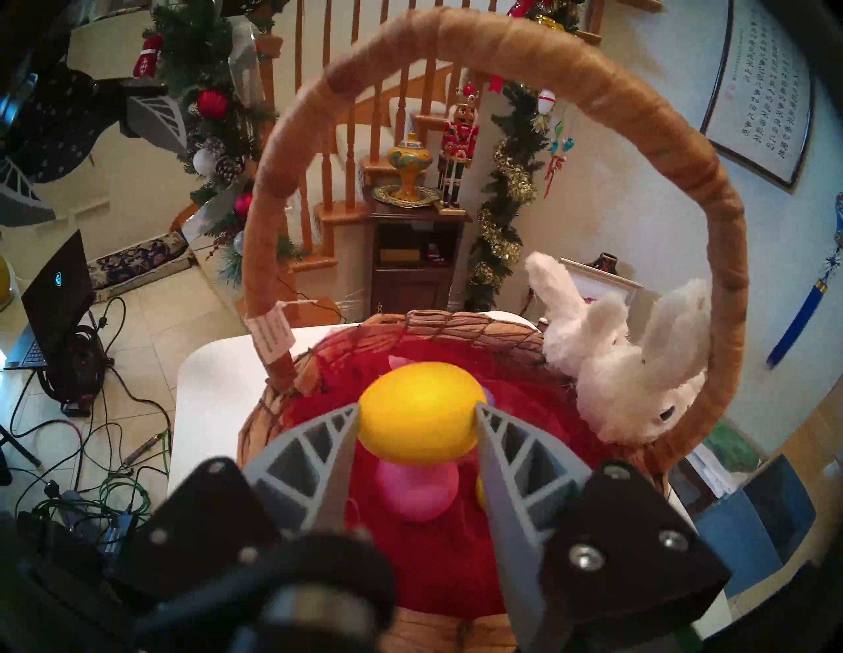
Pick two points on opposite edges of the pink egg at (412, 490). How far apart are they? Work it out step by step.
Physical span ≈ 3.5 cm
Edge pixels: (380, 490), (457, 492)
Span in the image = √((457 − 380)² + (492 − 490)²) = 77 px
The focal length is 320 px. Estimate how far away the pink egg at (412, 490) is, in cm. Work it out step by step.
Distance from the camera = focal length × physical span ÷ span in the image = 320 × 3.5 ÷ 77 = 14.5 cm
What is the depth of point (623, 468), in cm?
7.3
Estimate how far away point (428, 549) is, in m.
0.14
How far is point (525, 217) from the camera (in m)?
1.23
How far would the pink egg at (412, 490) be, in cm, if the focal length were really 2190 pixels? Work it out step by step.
Distance from the camera = focal length × physical span ÷ span in the image = 2190 × 3.5 ÷ 77 = 99.5 cm
